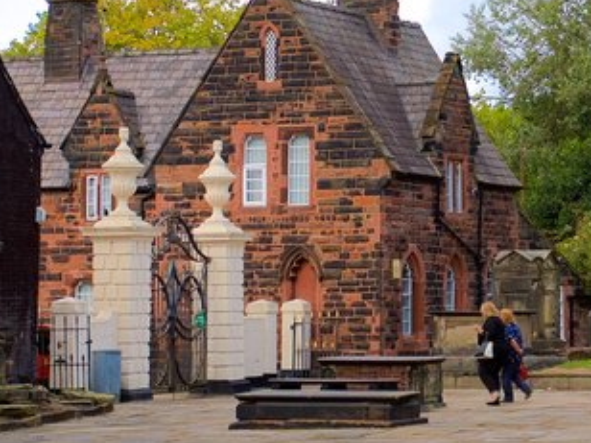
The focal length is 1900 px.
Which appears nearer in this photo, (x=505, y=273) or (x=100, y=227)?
(x=100, y=227)

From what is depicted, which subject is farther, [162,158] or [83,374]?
[162,158]

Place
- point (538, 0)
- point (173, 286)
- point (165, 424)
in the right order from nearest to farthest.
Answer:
point (165, 424), point (173, 286), point (538, 0)

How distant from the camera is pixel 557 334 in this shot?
40630 mm

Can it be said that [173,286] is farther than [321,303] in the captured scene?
No

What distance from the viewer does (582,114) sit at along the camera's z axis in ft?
197

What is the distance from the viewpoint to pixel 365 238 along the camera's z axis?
44.9 m

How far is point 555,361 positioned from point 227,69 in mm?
13868

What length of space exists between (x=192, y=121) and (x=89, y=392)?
811 inches

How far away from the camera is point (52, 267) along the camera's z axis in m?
50.5

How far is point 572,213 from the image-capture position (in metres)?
55.2

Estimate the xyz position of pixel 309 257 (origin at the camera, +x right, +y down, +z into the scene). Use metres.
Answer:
(0.36, 0.86, 45.70)

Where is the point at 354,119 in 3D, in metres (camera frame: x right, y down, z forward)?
(1.39, -2.42, 45.52)

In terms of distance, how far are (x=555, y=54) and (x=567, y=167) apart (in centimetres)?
1000

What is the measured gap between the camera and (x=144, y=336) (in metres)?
29.9

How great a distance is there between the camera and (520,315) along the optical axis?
38113mm

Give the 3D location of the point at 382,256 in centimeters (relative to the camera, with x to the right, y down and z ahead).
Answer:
(205, 81, 4471)

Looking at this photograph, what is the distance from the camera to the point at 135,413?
85.2ft

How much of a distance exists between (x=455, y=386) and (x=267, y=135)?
1496cm

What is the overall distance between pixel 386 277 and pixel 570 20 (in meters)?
22.6

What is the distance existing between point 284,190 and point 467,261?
17.7ft

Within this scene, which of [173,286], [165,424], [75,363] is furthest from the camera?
[173,286]

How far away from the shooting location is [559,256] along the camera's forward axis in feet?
157
